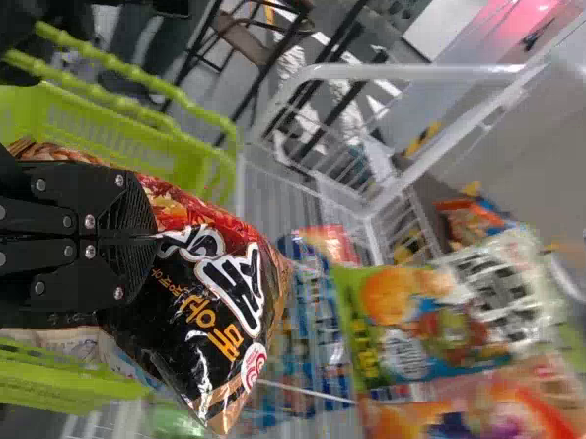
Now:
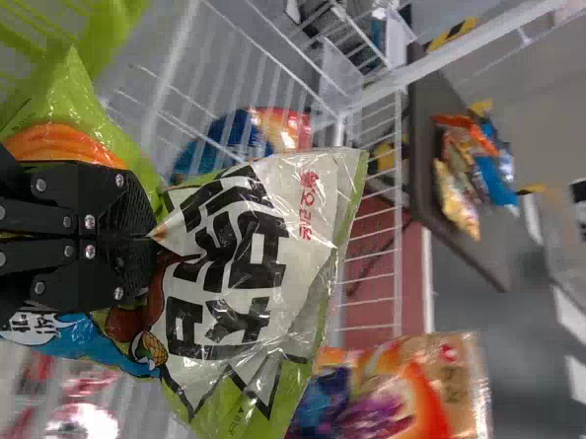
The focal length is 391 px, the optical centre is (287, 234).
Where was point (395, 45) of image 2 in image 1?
[377, 160]
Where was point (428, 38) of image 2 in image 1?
[403, 147]
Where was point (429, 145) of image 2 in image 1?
[441, 229]
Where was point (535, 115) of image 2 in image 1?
[521, 183]
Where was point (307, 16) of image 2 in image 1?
[295, 158]
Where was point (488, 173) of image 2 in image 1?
hidden
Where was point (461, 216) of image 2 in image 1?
hidden
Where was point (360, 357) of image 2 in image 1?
[468, 398]
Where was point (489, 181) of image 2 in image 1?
hidden
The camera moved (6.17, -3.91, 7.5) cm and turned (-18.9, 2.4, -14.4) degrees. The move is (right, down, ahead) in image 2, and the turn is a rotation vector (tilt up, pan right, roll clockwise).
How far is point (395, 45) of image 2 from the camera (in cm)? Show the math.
In image 1: (377, 160)
Lens distortion: small
Without the rotation = (377, 160) rotated by (18.9, -2.4, 14.4) degrees = (404, 42)
Parallax in x = 404 - 395 = 9 px, too small to triangulate
Depth by eye ≈ 197.1 cm
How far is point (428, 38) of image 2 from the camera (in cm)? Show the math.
In image 1: (403, 147)
Lens distortion: small
Without the rotation = (403, 147) rotated by (18.9, -2.4, 14.4) degrees = (436, 35)
Parallax in x = 436 - 428 = 8 px, too small to triangulate
Depth by eye ≈ 226.0 cm
